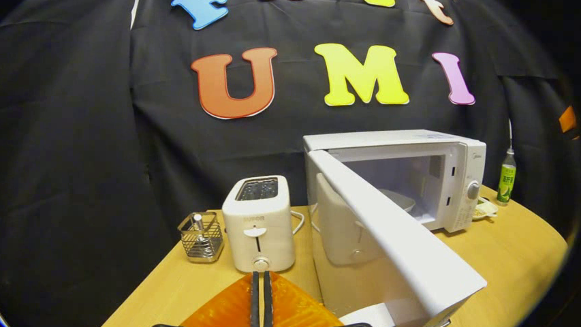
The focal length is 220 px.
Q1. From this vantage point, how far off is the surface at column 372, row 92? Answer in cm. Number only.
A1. 73.4

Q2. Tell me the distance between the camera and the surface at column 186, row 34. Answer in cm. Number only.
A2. 63.6

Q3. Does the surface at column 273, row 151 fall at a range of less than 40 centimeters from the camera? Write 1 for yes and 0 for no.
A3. 0

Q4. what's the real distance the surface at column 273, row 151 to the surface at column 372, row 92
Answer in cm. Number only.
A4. 44.6

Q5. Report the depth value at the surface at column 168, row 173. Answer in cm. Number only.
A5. 69.1

